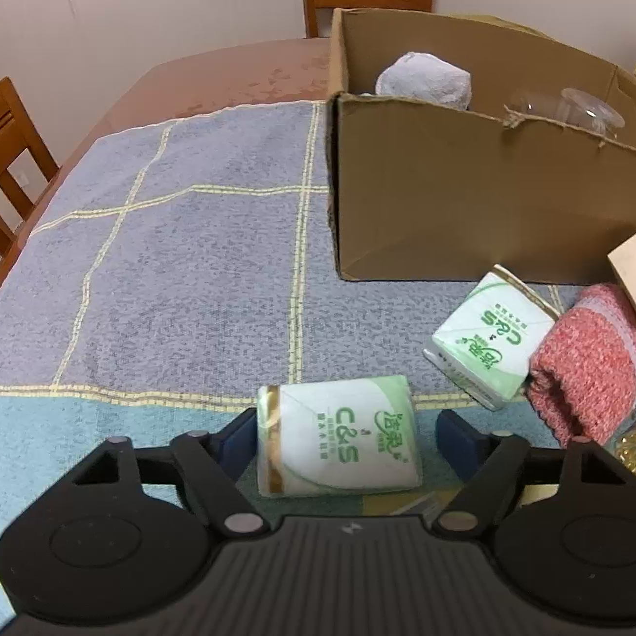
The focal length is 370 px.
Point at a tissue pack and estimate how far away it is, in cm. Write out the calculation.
Position in the image: (337, 442)
Opposite edges: (258, 444), (415, 432)
Size in the image = √((415 − 258)² + (444 − 432)²) = 157 px
Actual size ≈ 6.1 cm
Distance from the camera = focal length × actual size ÷ size in the image = 370 × 6.1 ÷ 157 = 14.4 cm
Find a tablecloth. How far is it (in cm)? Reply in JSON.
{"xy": [184, 255], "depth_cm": 20.5}
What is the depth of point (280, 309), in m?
0.187
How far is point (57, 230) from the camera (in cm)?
22.4
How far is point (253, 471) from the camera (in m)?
0.141
